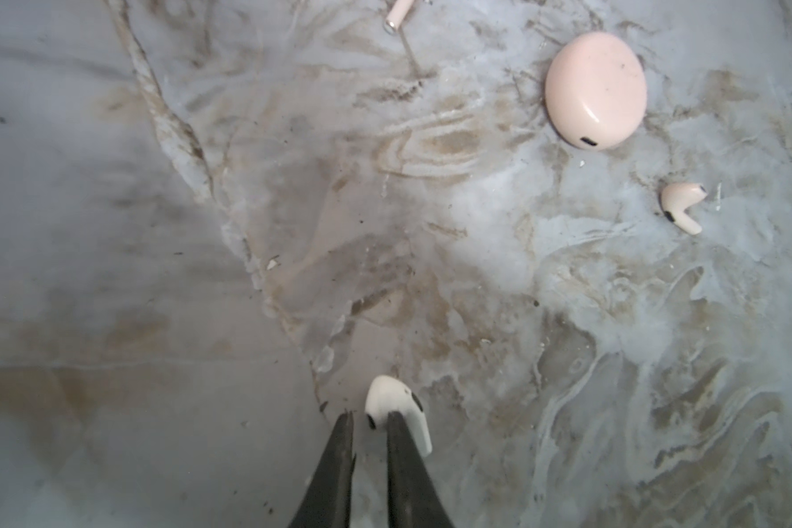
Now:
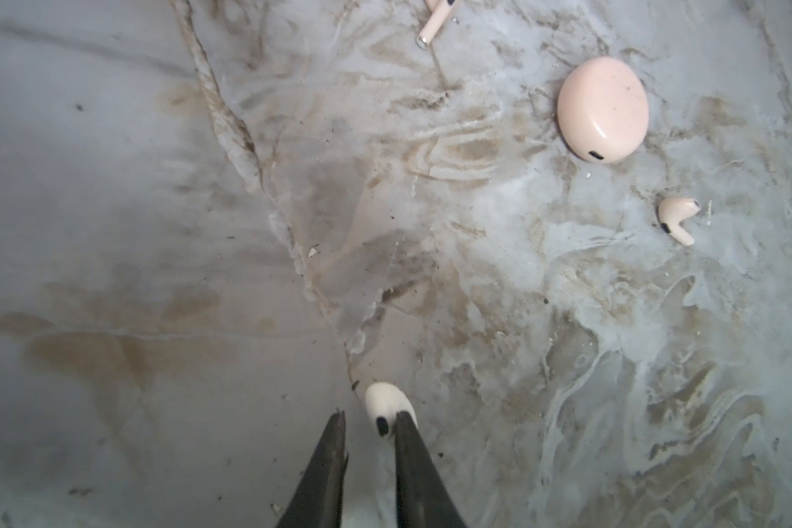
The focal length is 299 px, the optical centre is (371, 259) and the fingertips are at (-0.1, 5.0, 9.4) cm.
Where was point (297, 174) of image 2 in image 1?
[252, 180]
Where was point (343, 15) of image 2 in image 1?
[300, 2]
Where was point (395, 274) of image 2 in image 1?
[366, 283]
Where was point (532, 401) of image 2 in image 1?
[523, 412]
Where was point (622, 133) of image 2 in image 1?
[617, 116]
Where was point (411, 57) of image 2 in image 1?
[379, 45]
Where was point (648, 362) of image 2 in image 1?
[652, 363]
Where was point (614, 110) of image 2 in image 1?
[607, 91]
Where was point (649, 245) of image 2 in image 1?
[652, 236]
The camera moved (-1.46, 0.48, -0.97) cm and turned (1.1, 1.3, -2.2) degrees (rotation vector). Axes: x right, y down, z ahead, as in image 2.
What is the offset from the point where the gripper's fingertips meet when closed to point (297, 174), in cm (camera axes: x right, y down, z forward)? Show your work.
Match in image 1: (252, 180)
Lens distortion: small
With the camera's turn undone = (252, 180) rotated by (-1.1, -1.3, 2.2) degrees = (248, 181)
Shift in x = 248 - 297 = -49 px
Pixels from centre = 248 - 371 = -123 px
Depth = (focal length * move right - pixels from centre * move ahead) / shift = (299 * (-1.46) - (-123) * (-0.97)) / (-49) = (-436.54 - 119.31) / (-49) = -555.85 / (-49) = 11.3 cm
Right of the camera: about -2.8 cm
Down from the camera: about -3.0 cm
From the fingertips = (right, down, depth) - fingertips = (-2.8, -3.0, 11.3) - (-0.1, 5.0, 9.4) = (-2.7, -8.0, 1.9) cm
Between the fingers? no
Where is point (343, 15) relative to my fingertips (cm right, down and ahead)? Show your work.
Match in image 1: (300, 2)
Lens distortion: small
With the camera's turn undone = (300, 2) rotated by (-1.1, -1.3, 2.2) degrees = (304, 8)
Shift in x = 304 - 343 = -39 px
Pixels from centre = 304 - 371 = -67 px
Depth = (focal length * move right - pixels from centre * move ahead) / shift = (299 * (-1.46) - (-67) * (-0.97)) / (-39) = (-436.54 - 64.99) / (-39) = -501.53 / (-39) = 12.9 cm
Right of the camera: about -1.2 cm
Down from the camera: about -9.9 cm
From the fingertips = (right, down, depth) - fingertips = (-1.2, -9.9, 12.9) - (-0.1, 5.0, 9.4) = (-1.1, -14.9, 3.5) cm
Between the fingers? no
